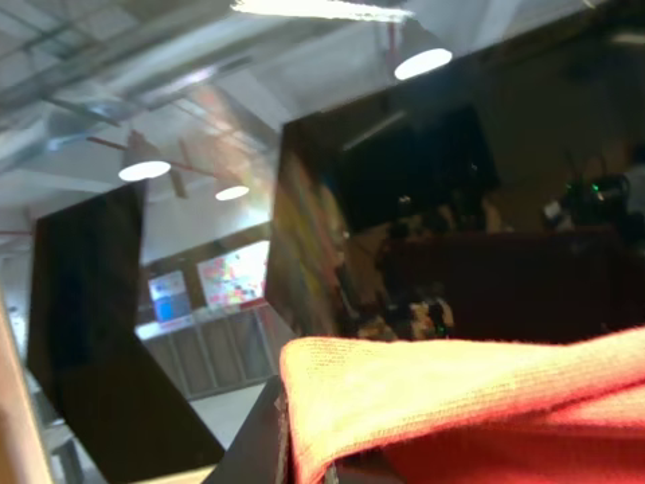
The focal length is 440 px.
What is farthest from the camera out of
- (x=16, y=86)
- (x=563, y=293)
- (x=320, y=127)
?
(x=16, y=86)

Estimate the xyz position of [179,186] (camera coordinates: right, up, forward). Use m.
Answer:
(-0.833, 0.325, 2.502)

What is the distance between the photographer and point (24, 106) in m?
2.35

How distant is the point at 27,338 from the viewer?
0.65m

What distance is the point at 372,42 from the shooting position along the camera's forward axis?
2.28m

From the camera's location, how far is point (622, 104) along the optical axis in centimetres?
51.6

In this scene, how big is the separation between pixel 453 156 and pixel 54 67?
251.3cm

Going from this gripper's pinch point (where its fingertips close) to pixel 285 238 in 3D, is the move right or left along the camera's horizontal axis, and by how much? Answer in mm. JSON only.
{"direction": "left", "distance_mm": 45}

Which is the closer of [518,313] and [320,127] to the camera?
[518,313]

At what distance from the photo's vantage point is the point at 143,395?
61.9 cm

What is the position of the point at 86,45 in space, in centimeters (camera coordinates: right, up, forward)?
(-126.0, 105.3, 226.0)

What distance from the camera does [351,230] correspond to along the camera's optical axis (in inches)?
22.80

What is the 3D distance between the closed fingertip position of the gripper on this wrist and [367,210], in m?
0.49

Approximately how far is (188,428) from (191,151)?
2128mm

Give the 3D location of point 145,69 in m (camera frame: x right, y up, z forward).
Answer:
(-0.993, 0.970, 2.398)

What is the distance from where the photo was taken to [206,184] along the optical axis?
247.6cm

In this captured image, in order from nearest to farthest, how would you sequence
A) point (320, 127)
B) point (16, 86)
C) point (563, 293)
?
point (563, 293) < point (320, 127) < point (16, 86)

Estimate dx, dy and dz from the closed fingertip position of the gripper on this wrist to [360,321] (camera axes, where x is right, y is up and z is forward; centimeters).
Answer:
(5.4, -7.0, 47.6)

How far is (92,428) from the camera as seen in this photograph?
632mm

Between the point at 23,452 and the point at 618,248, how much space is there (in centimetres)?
84.2

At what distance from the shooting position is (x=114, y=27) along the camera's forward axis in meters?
2.21

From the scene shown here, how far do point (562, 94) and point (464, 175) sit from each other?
0.482ft

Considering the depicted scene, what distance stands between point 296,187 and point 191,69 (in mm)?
2159

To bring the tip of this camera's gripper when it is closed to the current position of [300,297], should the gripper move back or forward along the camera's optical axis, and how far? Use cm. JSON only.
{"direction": "forward", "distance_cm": 49.1}

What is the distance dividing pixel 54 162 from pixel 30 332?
2.31 metres

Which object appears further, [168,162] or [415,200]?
[168,162]

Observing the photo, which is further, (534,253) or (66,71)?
(66,71)
